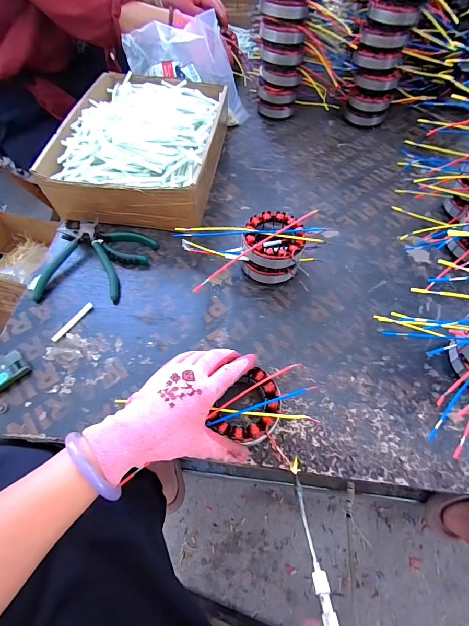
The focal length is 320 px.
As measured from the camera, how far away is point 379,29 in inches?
22.17

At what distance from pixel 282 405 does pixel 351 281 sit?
0.22 metres

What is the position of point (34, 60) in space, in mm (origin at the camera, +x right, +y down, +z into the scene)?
(-448, -566, 711)

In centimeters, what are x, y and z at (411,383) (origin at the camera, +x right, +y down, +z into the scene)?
(21.6, 8.6, 38.6)

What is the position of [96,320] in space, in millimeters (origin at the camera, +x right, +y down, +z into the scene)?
(-188, 10, 432)

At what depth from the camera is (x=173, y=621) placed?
1.142ft

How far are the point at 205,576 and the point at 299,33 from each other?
1.14 meters

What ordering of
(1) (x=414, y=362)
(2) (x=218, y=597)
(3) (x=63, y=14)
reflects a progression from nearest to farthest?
(1) (x=414, y=362), (3) (x=63, y=14), (2) (x=218, y=597)

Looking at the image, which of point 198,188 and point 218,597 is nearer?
point 198,188

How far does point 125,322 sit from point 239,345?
158 mm

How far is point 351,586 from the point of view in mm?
707

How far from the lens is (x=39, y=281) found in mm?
449

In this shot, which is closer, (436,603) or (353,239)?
(353,239)

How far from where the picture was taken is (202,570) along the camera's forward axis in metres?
0.73

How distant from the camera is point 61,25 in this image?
0.66 meters

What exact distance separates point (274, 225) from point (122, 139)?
0.26 m

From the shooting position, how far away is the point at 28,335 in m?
0.42

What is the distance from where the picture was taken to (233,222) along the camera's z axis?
0.53m

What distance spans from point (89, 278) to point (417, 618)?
95.0 centimetres

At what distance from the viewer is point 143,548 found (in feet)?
1.16

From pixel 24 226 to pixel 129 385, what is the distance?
866mm

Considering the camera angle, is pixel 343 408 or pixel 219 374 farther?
pixel 343 408

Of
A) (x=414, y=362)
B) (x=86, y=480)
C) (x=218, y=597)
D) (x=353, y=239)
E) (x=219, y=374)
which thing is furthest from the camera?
(x=218, y=597)
